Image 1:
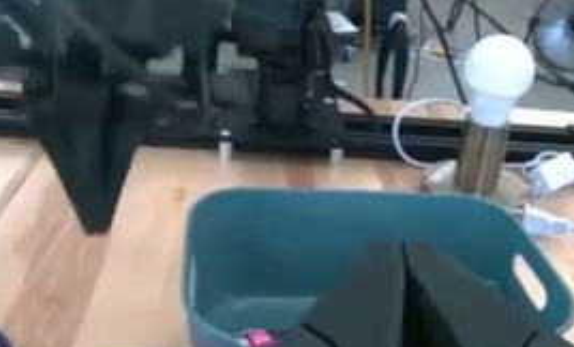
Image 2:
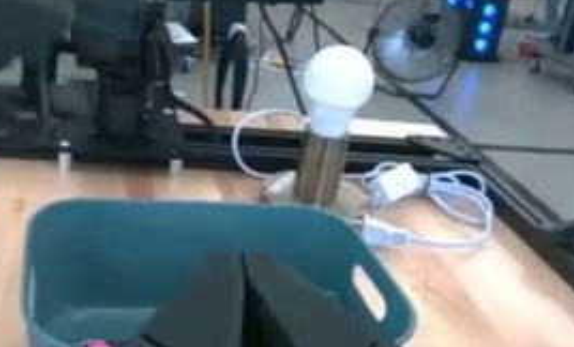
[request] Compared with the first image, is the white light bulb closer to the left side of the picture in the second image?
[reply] Yes
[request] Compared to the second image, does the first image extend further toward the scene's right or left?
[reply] Left
